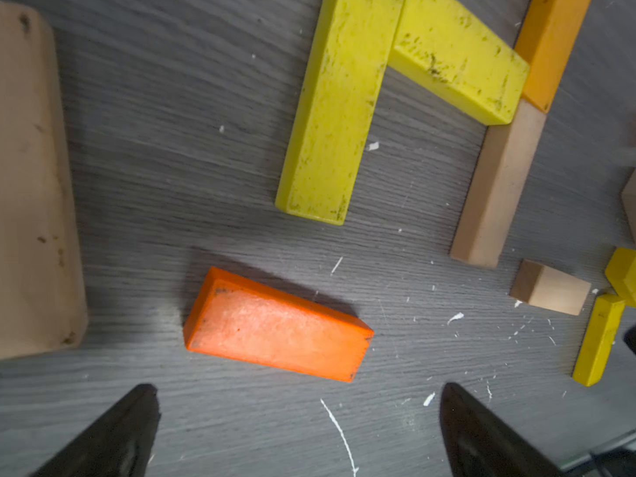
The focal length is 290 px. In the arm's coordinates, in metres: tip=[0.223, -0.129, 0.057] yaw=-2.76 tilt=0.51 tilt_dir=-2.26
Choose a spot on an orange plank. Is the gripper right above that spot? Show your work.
Orange plank: pixel (275, 324)
Where the gripper would land: (258, 351)
Offset right in the picture: about 0.007 m
Offset up in the picture: about 0.010 m
Picture right, in the arm's axes = (cos(yaw), sin(yaw)) = (cos(-2.76), sin(-2.76)) = (-0.928, -0.372)
Picture up, in the arm's axes = (-sin(yaw), cos(yaw)) = (0.372, -0.928)
Move = offset right * picture right + offset up * picture up = 0.007 * (-0.928, -0.372) + 0.010 * (0.372, -0.928) = (-0.003, -0.012) m
Goal = tip + move = (0.223, -0.129) + (-0.003, -0.012) = (0.220, -0.141) m
Length of the move = sqrt((-0.003)^2 + (-0.012)^2) = 0.012 m
Lined up (within 0.02 m)? 0.012 < 0.02, so yes
